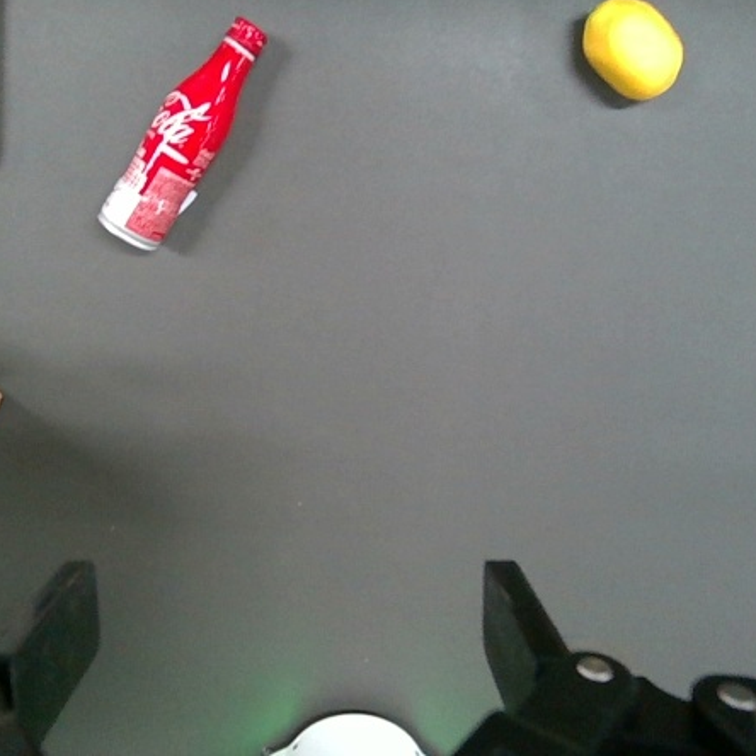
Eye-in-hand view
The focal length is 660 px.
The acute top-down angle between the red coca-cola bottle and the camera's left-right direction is 54 deg.
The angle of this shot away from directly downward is 17 deg.
